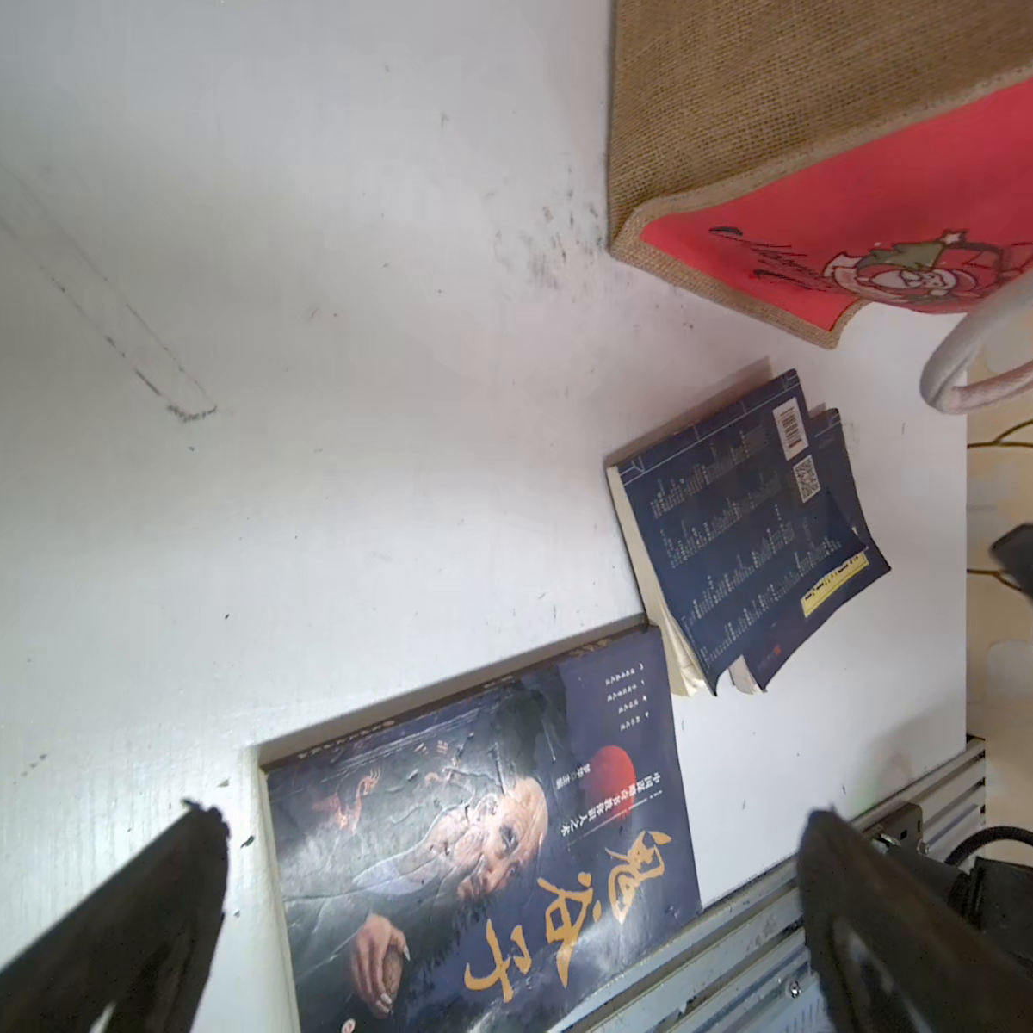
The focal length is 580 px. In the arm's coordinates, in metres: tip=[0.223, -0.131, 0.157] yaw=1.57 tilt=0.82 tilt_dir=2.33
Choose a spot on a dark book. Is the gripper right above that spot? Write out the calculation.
Dark book: at (475, 850)
Where the gripper would land: (268, 682)
Offset right in the image: about 0.082 m
Offset up in the image: about -0.075 m
Image right, in the arm's axes = (cos(yaw), sin(yaw)) = (cos(1.57), sin(1.57)) = (0.001, 1.000)
Image up, in the arm's axes = (-sin(yaw), cos(yaw)) = (-1.000, 0.001)
Move = offset right * image right + offset up * image up = 0.082 * (0.001, 1.000) + (-0.075) * (-1.000, 0.001) = (0.075, 0.082) m
Goal = tip + move = (0.223, -0.131) + (0.075, 0.082) = (0.298, -0.049) m
Distance to move = sqrt(0.075^2 + 0.082^2) = 0.111 m
Lined up (within 0.02 m)? 0.111 >= 0.02, so no
